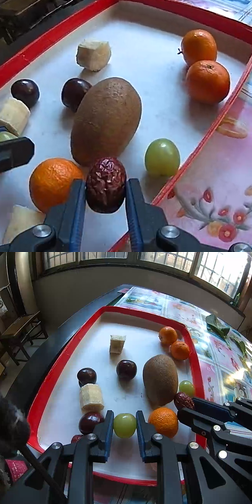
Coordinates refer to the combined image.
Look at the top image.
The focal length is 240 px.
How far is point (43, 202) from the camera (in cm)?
12.8
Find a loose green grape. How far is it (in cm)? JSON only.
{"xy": [162, 157], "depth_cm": 14.0}
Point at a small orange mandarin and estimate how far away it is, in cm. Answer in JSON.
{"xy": [55, 183], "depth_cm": 12.8}
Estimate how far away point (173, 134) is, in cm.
16.8
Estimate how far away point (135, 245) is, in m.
0.08
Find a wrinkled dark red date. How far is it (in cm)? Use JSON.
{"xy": [105, 184], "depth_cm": 11.5}
